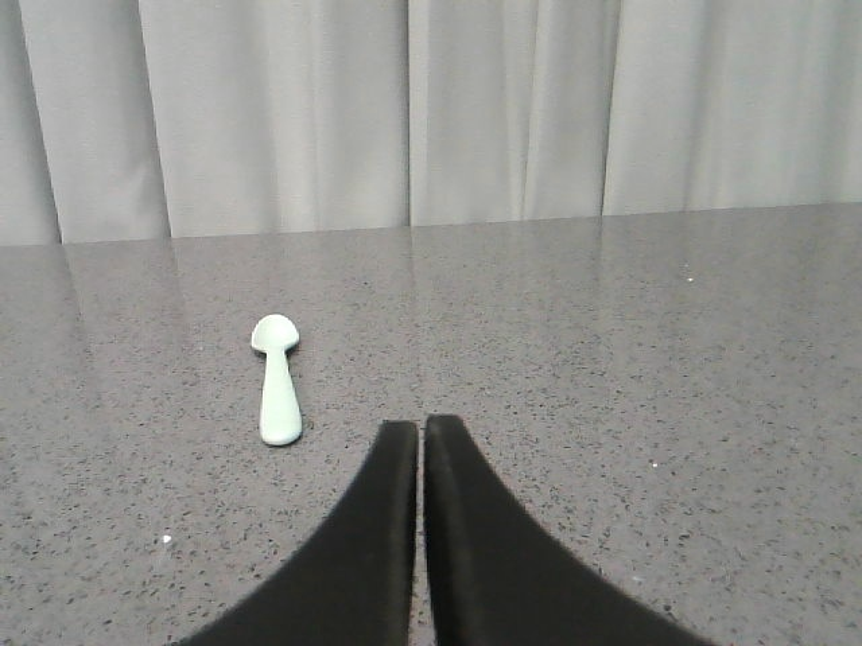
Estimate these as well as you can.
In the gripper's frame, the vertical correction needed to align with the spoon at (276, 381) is 12.3 cm down.
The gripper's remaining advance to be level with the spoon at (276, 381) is 25.1 cm.
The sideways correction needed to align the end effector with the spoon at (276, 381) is 8.0 cm left.
